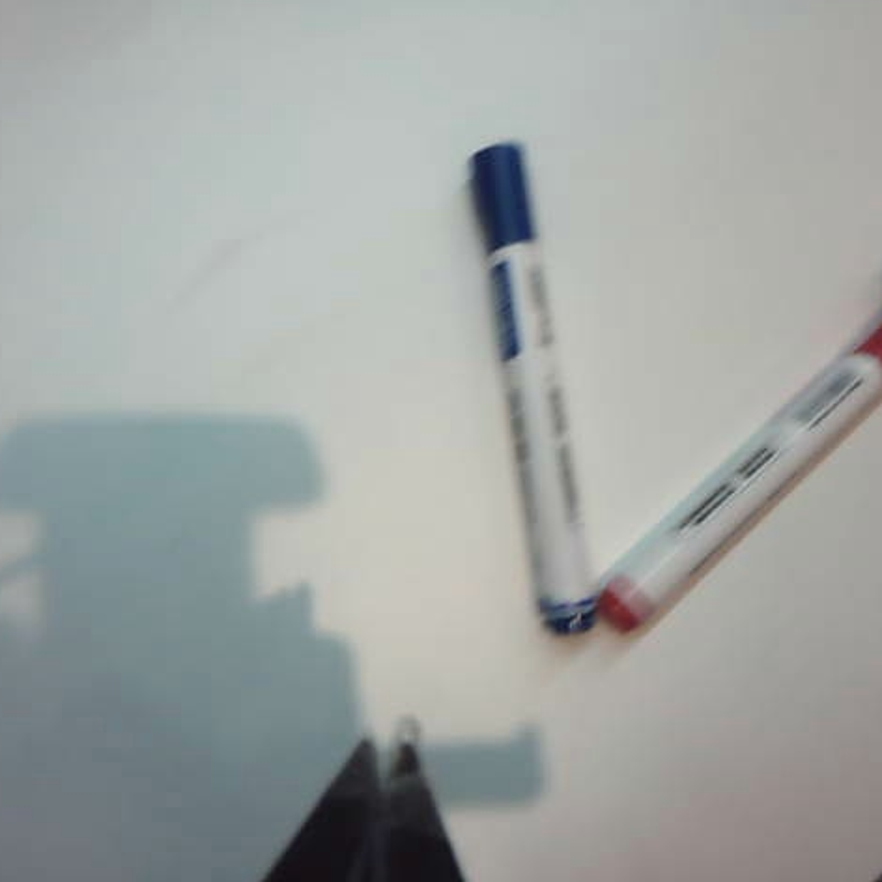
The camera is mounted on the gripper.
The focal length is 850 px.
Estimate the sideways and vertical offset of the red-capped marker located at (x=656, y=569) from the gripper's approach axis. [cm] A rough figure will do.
Right by 6 cm; down by 7 cm

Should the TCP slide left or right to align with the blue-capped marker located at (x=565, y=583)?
Right

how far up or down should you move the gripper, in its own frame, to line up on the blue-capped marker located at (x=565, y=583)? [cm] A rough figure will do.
Down by 8 cm

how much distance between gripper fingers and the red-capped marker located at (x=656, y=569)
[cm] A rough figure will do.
16 cm

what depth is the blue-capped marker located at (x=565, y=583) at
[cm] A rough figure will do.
24 cm

